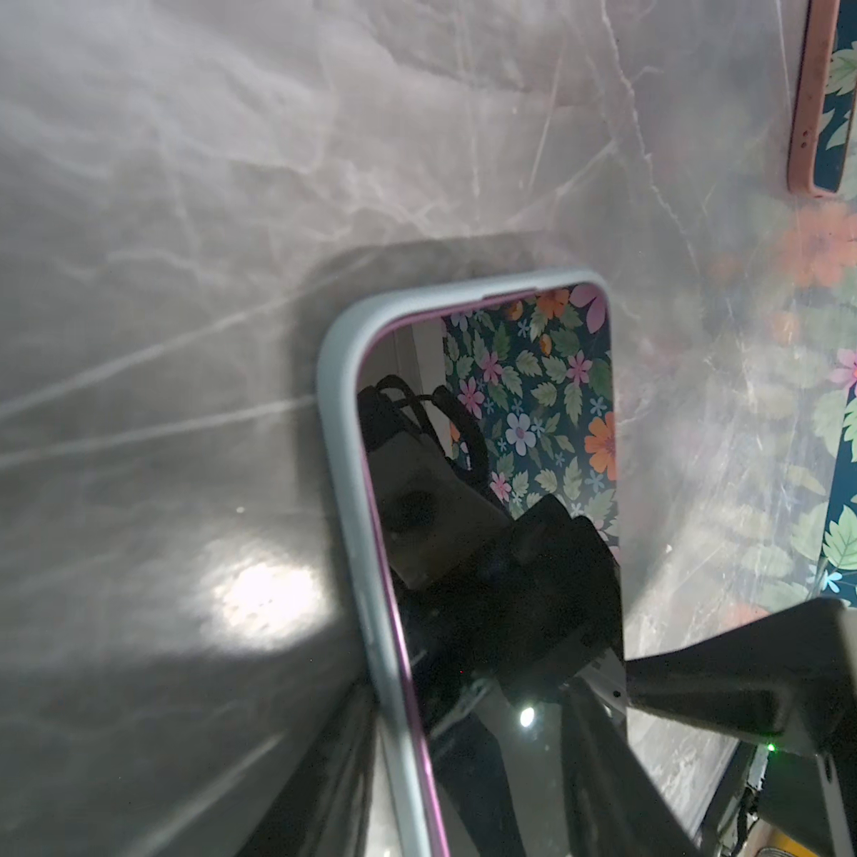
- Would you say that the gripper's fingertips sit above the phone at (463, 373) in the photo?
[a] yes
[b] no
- [b]
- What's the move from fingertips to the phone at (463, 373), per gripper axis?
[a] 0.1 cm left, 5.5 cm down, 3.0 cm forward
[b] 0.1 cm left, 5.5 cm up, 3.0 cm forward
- [b]
